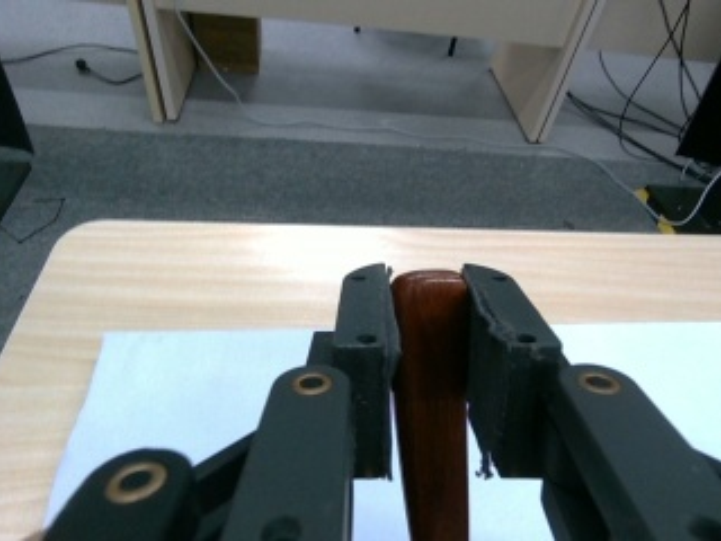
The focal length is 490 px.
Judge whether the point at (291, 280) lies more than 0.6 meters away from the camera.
no
